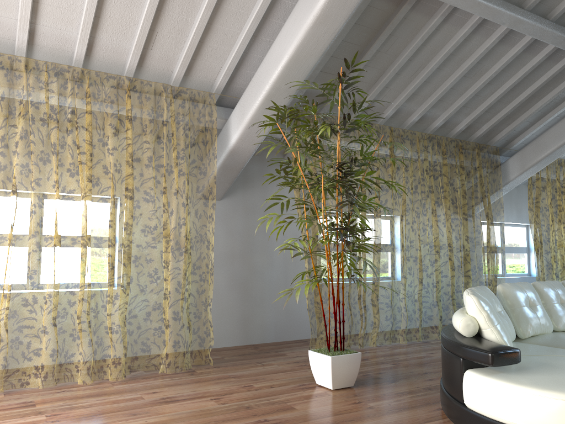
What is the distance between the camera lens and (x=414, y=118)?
5978 millimetres

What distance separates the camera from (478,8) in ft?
14.3

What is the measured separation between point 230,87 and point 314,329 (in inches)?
215

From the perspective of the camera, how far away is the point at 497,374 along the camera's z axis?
2.62 metres

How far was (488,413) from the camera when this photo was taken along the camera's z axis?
255 cm

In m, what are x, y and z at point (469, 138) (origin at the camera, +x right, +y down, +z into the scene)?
(2.60, -1.02, 6.81)

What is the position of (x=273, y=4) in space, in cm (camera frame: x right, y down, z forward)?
(-8, -176, 414)

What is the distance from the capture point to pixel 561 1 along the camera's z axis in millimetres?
4905

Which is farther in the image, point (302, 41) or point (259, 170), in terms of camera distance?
point (259, 170)

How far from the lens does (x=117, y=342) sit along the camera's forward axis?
998 centimetres

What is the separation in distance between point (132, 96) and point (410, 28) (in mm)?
7606

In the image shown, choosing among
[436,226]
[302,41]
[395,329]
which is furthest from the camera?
[436,226]

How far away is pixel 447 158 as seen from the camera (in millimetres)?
10483

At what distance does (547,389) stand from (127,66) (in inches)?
153

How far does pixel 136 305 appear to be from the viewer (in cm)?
1027

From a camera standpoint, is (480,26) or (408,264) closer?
(480,26)

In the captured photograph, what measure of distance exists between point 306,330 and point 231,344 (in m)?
1.03

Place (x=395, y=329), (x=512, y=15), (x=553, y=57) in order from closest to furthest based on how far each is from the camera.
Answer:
1. (x=512, y=15)
2. (x=553, y=57)
3. (x=395, y=329)

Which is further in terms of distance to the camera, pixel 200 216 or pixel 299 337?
pixel 200 216

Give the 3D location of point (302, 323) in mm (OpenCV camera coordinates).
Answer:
(249, 1372, 6040)

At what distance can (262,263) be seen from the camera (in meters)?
5.82

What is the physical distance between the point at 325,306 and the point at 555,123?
5.18 metres

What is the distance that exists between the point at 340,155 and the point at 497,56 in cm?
278
